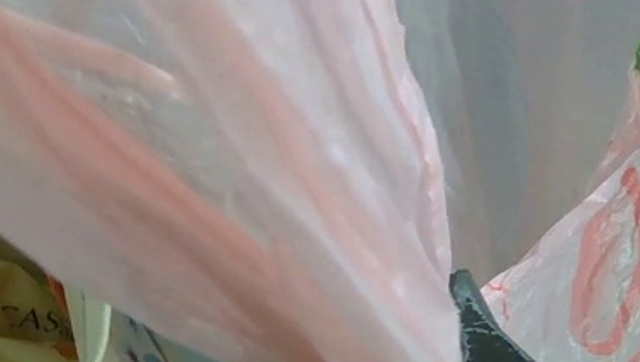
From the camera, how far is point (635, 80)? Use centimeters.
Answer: 25.0 cm
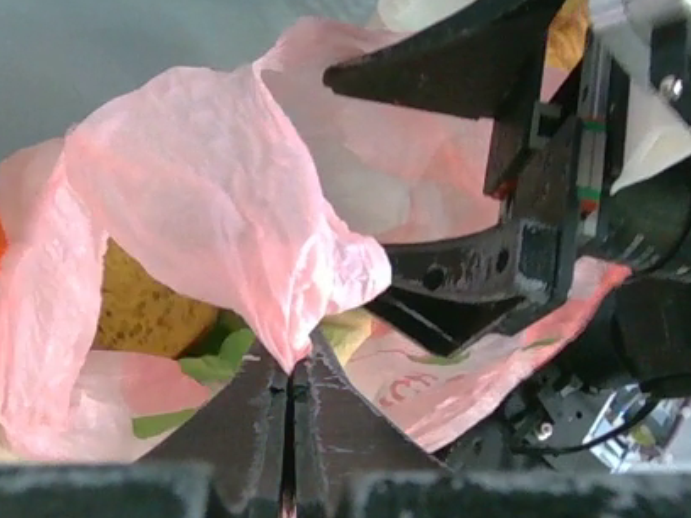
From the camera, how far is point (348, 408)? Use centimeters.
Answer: 9.6 cm
